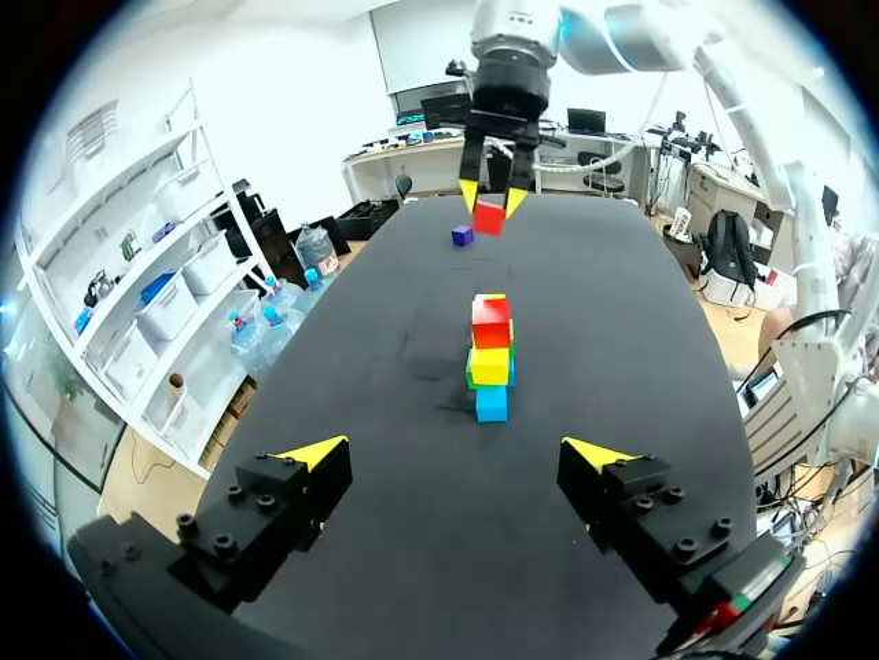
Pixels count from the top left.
Prompt: Suppose the photo is turned upside down. Does the yellow cube @ x=489, y=363 end up nearer the bottom than the red cube @ x=489, y=216?
Response: No

Prompt: Is `depth(the small purple cube @ x=462, y=234) - depth(the red cube @ x=489, y=216)` negative or positive?
Response: Positive

